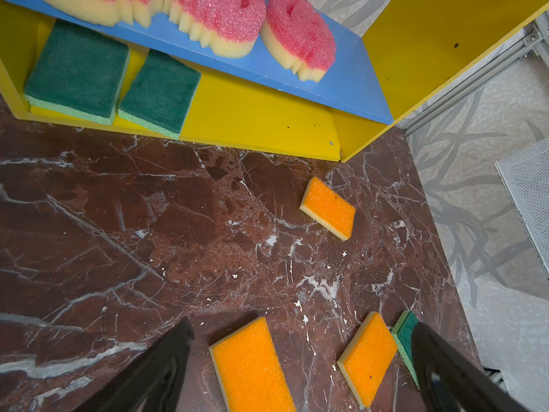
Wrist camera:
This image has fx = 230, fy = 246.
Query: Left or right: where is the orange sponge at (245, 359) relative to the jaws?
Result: left
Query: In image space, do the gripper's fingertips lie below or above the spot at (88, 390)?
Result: above
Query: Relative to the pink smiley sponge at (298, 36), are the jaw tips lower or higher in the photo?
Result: lower
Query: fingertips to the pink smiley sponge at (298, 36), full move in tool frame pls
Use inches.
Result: 0.1in right, 5.2in up, 10.7in forward
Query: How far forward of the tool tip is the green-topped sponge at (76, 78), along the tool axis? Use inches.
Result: 9.4in
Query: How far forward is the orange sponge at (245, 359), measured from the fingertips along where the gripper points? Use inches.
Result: 4.3in
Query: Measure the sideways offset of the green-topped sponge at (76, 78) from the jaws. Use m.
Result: 0.253m left
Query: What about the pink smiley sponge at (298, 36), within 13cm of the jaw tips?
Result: nope
